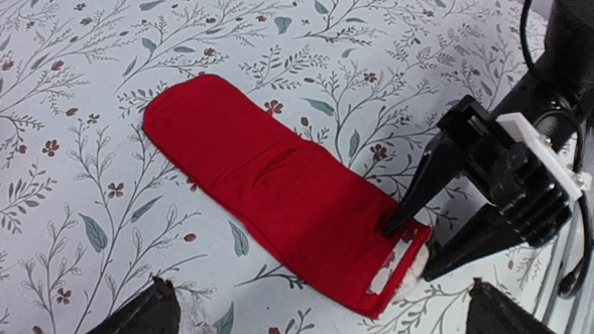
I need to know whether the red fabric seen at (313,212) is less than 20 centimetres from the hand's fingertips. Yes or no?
Yes
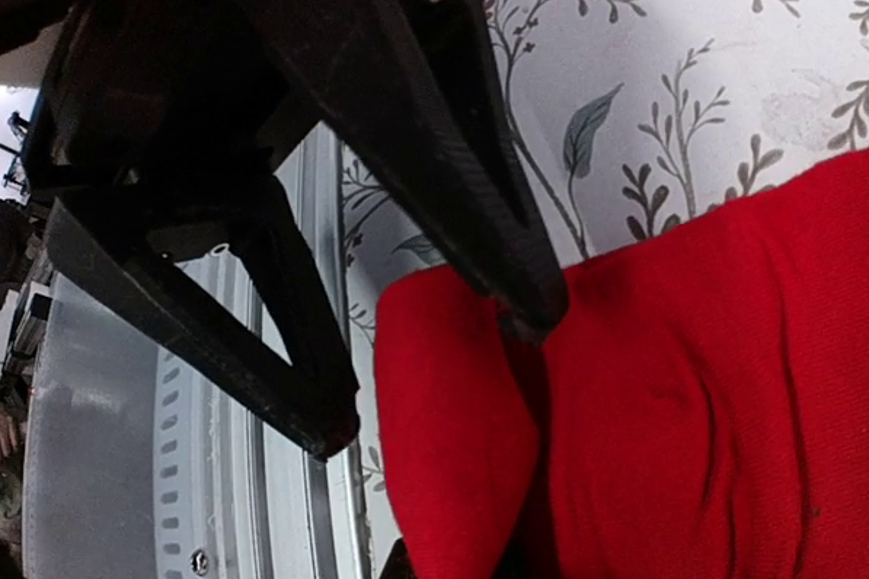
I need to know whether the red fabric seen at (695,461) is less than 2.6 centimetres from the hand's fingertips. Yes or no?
No
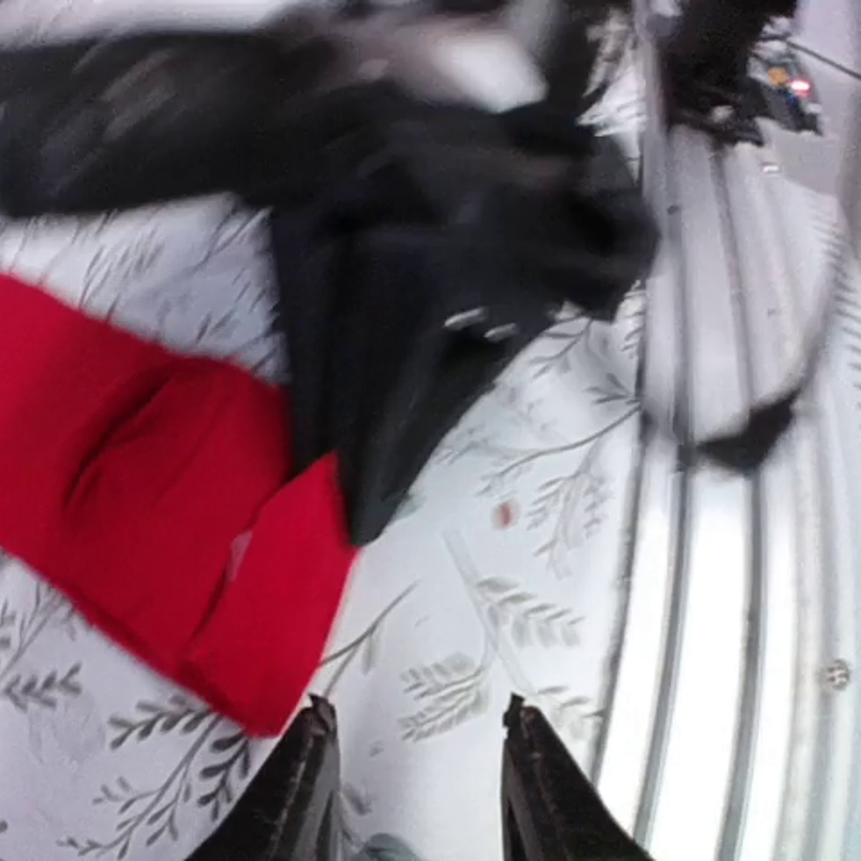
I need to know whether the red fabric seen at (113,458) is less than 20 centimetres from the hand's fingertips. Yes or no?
Yes
